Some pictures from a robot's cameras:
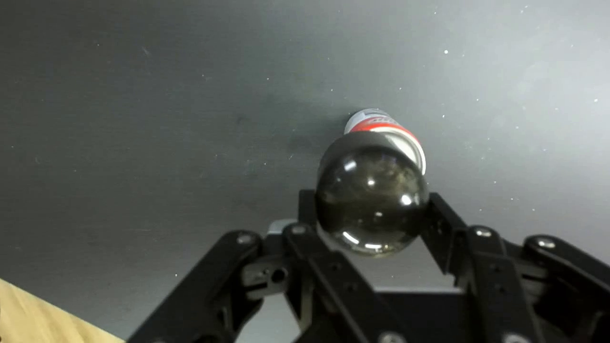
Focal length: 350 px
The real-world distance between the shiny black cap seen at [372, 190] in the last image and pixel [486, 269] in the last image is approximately 6 cm.
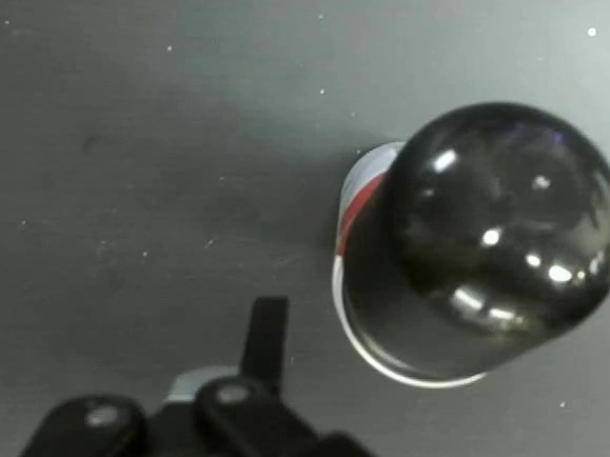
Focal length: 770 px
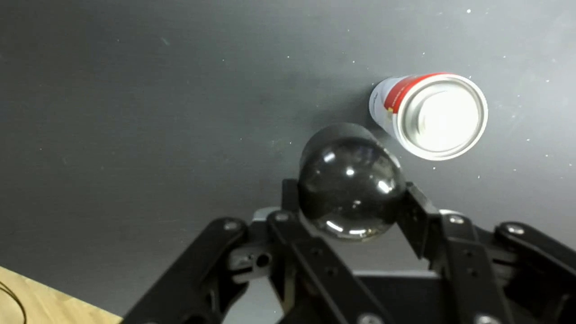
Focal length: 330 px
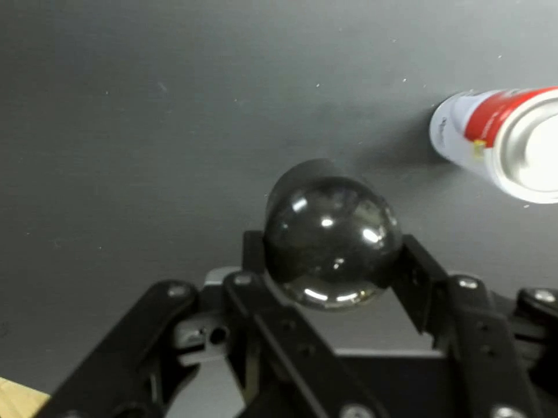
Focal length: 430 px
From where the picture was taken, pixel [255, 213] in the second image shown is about 34 cm away.
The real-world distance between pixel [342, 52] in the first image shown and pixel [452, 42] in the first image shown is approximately 10 cm.
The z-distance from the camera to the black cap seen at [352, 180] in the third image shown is 15 cm.
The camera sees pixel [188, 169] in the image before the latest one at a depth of 38 cm.
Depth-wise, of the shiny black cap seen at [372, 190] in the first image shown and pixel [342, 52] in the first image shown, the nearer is the shiny black cap seen at [372, 190] in the first image shown.
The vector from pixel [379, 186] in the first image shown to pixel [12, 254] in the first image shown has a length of 52 cm.
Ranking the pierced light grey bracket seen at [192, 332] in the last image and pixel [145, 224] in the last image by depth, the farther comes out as pixel [145, 224] in the last image.
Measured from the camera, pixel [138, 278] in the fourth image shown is 41 cm away.
